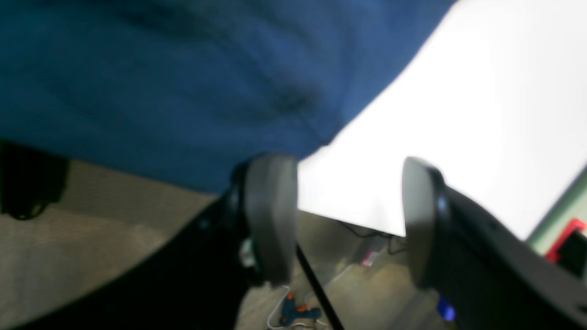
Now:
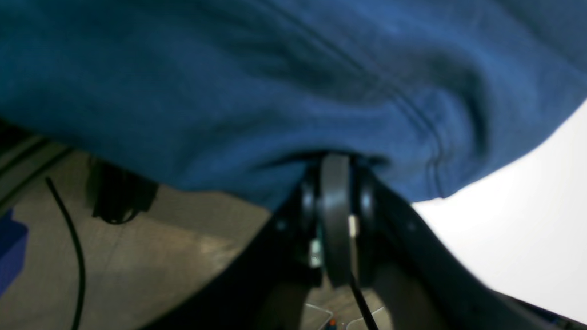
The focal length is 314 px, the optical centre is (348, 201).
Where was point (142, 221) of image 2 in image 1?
[55, 213]
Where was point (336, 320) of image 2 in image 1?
[294, 294]
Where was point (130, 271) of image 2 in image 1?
[53, 271]
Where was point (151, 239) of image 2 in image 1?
[72, 233]
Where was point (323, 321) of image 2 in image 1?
[280, 296]
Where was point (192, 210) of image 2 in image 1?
[116, 197]
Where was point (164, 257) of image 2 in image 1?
[91, 251]
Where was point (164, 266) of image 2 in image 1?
[93, 261]
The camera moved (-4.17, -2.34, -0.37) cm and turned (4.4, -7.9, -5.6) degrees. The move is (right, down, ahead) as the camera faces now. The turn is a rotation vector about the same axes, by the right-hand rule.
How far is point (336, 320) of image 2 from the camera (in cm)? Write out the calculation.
In image 1: (294, 294)
Lens distortion: small
Without the rotation = (294, 294) rotated by (-4.4, 7.9, 5.6) degrees = (327, 315)
Parallax in x = 327 − 336 = -9 px, too small to triangulate
Estimated depth ≈ 126.9 cm
